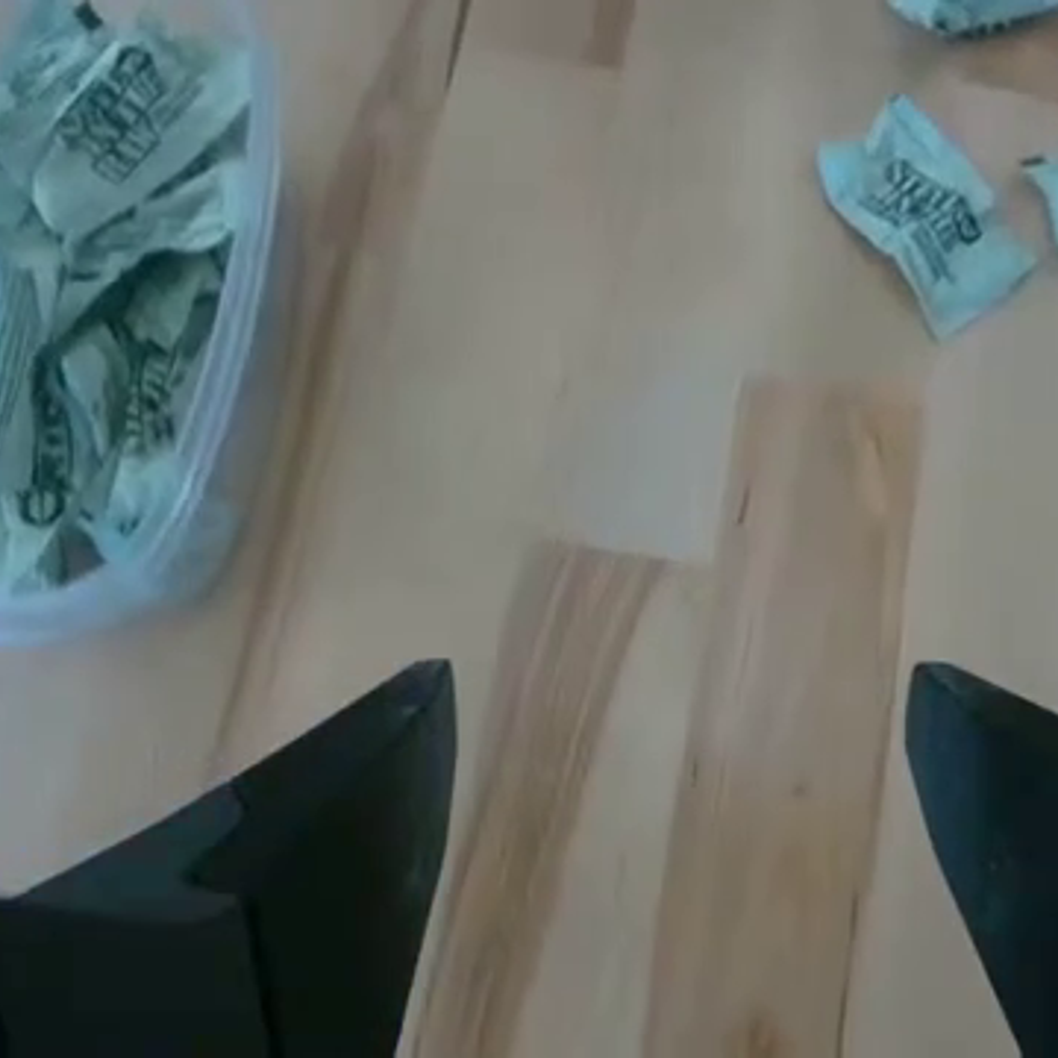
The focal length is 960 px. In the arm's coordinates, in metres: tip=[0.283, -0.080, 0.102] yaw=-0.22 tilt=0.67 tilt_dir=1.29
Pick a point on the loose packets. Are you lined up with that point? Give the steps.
Loose packets: at (927, 216)
Spot straight below the gripper: (624, 772)
Gap right in the picture ≈ 0.073 m
Gap up in the picture ≈ 0.130 m
Picture right, in the arm's axes = (cos(yaw), sin(yaw)) = (cos(-0.22), sin(-0.22)) = (0.976, -0.218)
Picture up, in the arm's axes = (-sin(yaw), cos(yaw)) = (0.218, 0.976)
Move = gap right × picture right + gap up × picture up = 0.073 × (0.976, -0.218) + 0.130 × (0.218, 0.976) = (0.100, 0.111) m
New position = tip + move = (0.283, -0.080) + (0.100, 0.111) = (0.383, 0.031) m
Distance to move = √(0.100² + 0.111²) = 0.149 m
Lined up (within 0.02 m)? 0.149 ≥ 0.02, so no
